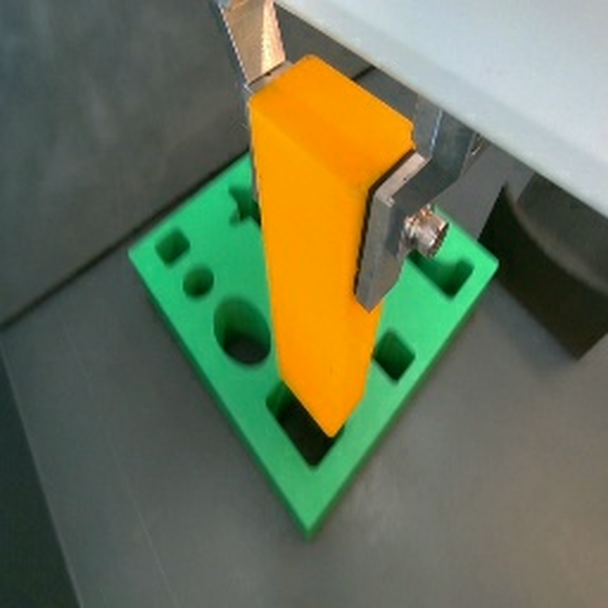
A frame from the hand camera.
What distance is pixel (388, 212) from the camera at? 10.5 centimeters.
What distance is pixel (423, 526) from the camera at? 27.8 centimeters.
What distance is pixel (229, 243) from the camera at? 32.4 centimeters.
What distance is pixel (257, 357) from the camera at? 33.3 centimeters.
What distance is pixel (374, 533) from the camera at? 27.6 centimeters.
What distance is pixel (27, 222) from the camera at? 34.4 centimeters.
